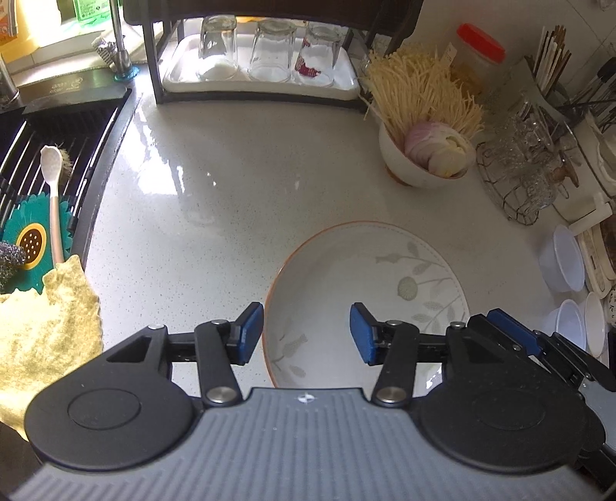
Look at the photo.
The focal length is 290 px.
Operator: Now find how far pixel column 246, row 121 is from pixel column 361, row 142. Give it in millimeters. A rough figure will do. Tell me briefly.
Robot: My estimate is 148 mm.
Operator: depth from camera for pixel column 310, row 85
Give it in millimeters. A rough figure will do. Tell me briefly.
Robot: The depth is 345 mm.
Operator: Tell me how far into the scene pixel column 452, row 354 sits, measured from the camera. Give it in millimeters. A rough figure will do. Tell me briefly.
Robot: It's roughly 77 mm from the lens.
